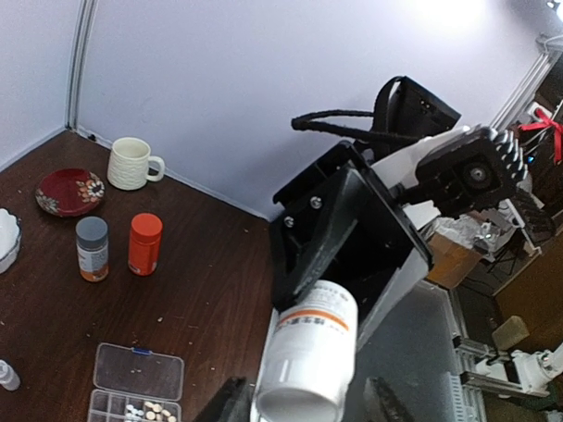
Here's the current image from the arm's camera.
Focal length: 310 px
Q: Pulling the grey-capped bottle located at [91, 248] toward the side edge of the photo it's closest to: right or left? Format: JSON
A: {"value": "left"}
Q: Pick the item nearer the photo's left edge: the white bottle located at [310, 355] or the orange bottle located at [144, 242]? Format: JSON
A: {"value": "the orange bottle"}
Q: Should the operator aim the camera further right or left to frame the orange bottle located at [144, 242] in the middle? Format: JSON
A: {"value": "left"}
Q: Moving a pointer rightward across the image, is the white bottle located at [310, 355] reached after the grey-capped bottle located at [91, 248]? Format: JSON
A: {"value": "yes"}
